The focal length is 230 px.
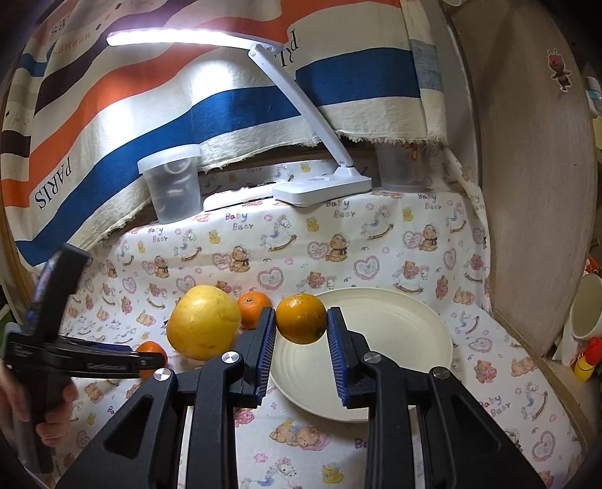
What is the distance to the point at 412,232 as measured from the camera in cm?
28.8

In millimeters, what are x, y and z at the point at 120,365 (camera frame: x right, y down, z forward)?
(-141, 88, 123)

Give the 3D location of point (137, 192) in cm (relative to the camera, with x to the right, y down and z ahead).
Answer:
(-26.3, -9.9, 29.5)

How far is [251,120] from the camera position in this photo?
0.300m

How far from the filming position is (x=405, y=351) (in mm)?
209

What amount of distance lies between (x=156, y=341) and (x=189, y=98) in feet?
1.210

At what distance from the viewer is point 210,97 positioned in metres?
0.256

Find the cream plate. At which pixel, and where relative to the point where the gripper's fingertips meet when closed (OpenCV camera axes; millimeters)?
[399, 331], offset (111, 52, 107)

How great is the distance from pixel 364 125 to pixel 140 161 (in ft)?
1.016

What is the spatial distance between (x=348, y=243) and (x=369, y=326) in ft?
0.361

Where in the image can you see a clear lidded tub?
(171, 181)

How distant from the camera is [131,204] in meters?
0.288

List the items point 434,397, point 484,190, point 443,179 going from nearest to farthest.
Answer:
point 434,397
point 484,190
point 443,179

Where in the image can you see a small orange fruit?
(301,319)

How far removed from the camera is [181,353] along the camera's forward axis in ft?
0.685

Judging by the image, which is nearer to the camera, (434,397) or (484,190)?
(434,397)

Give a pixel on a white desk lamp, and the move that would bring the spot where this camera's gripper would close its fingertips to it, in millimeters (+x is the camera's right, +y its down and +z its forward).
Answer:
(324, 184), offset (28, -124, 152)

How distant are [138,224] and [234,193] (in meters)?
0.182

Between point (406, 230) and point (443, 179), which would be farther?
point (443, 179)

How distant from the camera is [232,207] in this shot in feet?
1.040

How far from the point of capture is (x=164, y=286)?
32.1 centimetres
